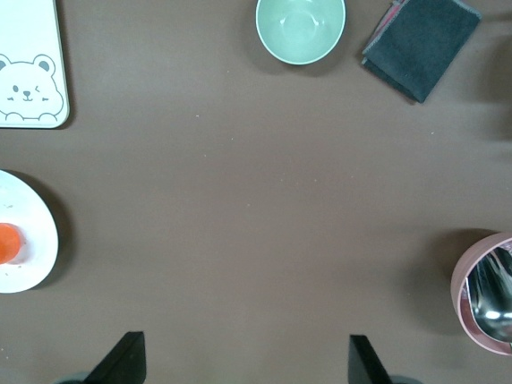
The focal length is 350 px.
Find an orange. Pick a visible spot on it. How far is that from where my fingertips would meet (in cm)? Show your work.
Where the fingertips would meet: at (249, 342), depth ≈ 16.4 cm
Orange: at (3, 243), depth ≈ 57.1 cm
Ahead = object depth − fingertip depth = 57.1 − 16.4 = 40.7 cm
Right of the fingertips ≈ -43.8 cm
Down from the fingertips ≈ -1.4 cm
Straight-line distance = √(ahead² + right² + down²) = √(40.7² + (-43.8)² + (-1.4)²) = 59.8 cm
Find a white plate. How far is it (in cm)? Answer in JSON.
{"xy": [12, 203], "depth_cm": 59.6}
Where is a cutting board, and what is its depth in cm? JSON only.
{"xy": [24, 75], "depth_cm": 54.5}
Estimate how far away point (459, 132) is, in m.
0.54
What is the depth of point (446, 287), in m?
0.60
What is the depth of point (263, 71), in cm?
52.9
